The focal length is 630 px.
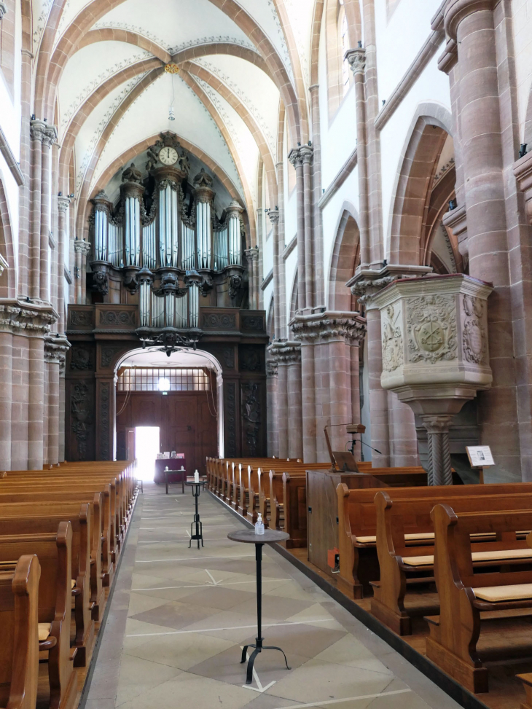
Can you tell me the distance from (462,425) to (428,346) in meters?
1.19

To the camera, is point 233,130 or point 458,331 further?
point 233,130

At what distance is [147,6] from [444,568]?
19747 millimetres

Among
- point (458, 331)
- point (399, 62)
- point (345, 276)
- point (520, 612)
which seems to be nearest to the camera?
point (520, 612)

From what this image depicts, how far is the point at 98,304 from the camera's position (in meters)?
21.3

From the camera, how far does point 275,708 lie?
3.52 m

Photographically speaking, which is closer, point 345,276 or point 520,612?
point 520,612

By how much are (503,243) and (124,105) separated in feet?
62.7

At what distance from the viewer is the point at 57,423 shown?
1758 cm

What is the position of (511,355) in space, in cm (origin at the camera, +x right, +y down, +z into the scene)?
(253, 2, 647)

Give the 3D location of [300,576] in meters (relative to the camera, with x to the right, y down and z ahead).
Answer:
(0.37, 2.40, 6.79)

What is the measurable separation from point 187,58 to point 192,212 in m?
5.87

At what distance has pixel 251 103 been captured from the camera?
20891 mm

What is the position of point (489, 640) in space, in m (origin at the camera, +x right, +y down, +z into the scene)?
(1.43, 1.82, 4.00)

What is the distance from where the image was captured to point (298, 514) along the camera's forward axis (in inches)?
326

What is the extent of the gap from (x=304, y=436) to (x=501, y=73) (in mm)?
10314

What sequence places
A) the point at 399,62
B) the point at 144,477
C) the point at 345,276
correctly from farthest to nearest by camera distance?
the point at 144,477 → the point at 345,276 → the point at 399,62

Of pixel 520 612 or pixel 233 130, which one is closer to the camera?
pixel 520 612

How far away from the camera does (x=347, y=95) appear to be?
13.2 meters

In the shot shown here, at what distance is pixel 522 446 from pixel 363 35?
9.09m

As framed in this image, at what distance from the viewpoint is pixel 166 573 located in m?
7.16

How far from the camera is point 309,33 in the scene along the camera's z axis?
15438 mm

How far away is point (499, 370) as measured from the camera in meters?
6.49
